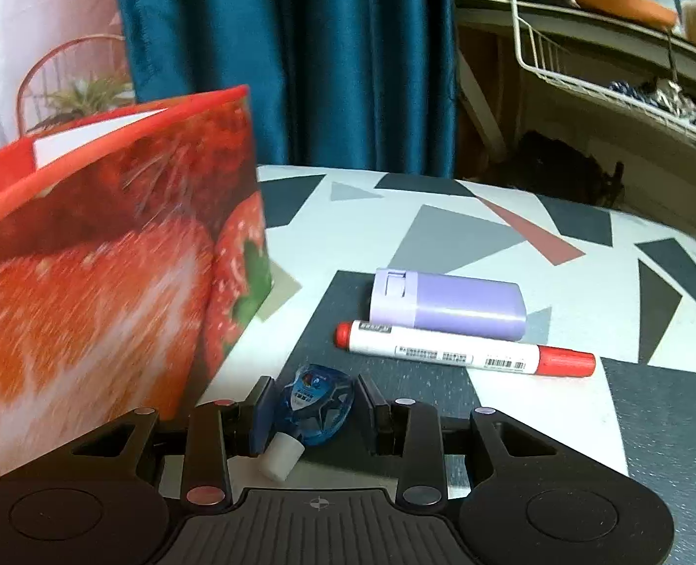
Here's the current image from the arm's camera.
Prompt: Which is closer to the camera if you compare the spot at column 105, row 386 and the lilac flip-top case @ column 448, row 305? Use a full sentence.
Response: Weighing the spot at column 105, row 386 against the lilac flip-top case @ column 448, row 305 for camera distance, the nearer is the spot at column 105, row 386.

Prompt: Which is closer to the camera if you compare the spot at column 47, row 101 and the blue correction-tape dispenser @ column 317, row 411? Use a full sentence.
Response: Weighing the spot at column 47, row 101 against the blue correction-tape dispenser @ column 317, row 411 for camera distance, the nearer is the blue correction-tape dispenser @ column 317, row 411.

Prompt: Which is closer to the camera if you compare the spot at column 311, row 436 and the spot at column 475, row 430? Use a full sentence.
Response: Weighing the spot at column 311, row 436 against the spot at column 475, row 430 for camera distance, the nearer is the spot at column 475, row 430.

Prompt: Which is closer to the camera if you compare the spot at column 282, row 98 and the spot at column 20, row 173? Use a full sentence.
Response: Weighing the spot at column 282, row 98 against the spot at column 20, row 173 for camera distance, the nearer is the spot at column 20, row 173.

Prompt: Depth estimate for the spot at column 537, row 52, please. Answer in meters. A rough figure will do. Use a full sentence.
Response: As far as I can tell, the spot at column 537, row 52 is 0.41 meters from the camera.

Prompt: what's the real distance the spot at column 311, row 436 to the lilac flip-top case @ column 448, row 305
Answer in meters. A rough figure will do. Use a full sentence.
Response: A straight line from the spot at column 311, row 436 to the lilac flip-top case @ column 448, row 305 would be 0.11 meters long.

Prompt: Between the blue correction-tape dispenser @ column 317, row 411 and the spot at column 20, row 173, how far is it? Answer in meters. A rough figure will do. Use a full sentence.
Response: The distance from the spot at column 20, row 173 to the blue correction-tape dispenser @ column 317, row 411 is 0.32 meters.

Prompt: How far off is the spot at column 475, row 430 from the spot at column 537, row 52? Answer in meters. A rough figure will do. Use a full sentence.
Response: The distance separating the spot at column 537, row 52 and the spot at column 475, row 430 is roughly 0.55 meters.

